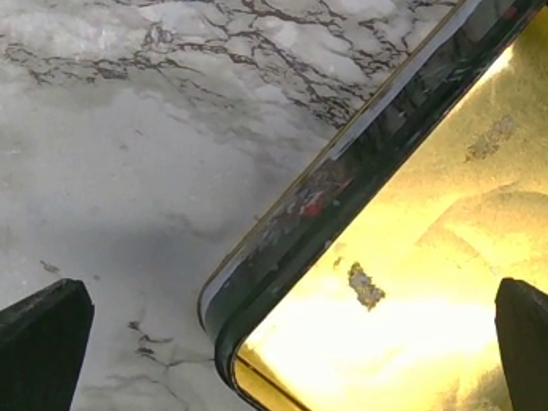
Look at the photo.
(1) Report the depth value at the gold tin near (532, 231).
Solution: ~25.9cm
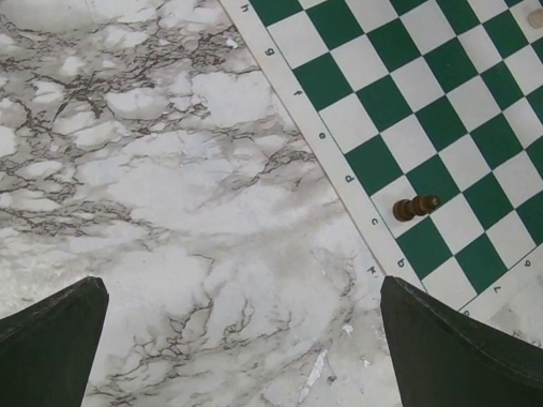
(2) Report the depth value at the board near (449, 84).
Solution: ~39.1cm
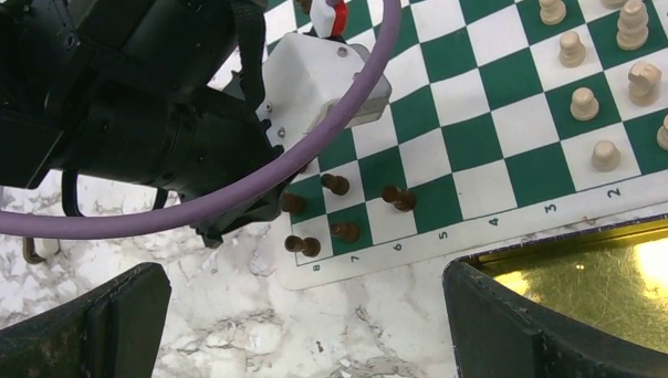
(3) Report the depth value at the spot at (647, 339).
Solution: ~27.5cm
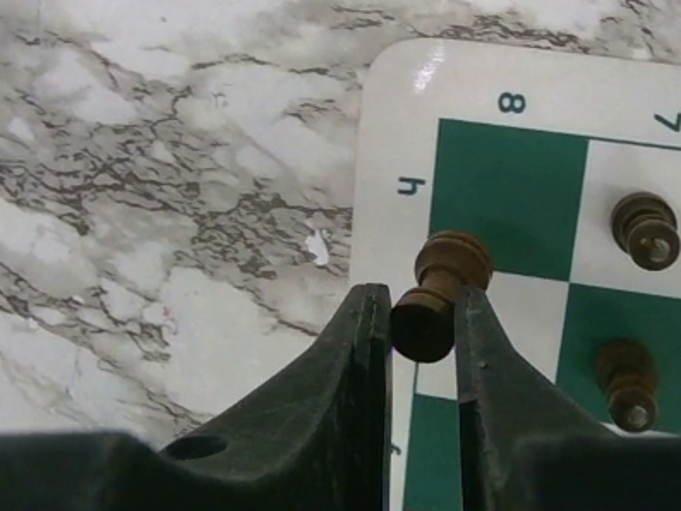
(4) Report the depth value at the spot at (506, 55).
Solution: ~17.3cm
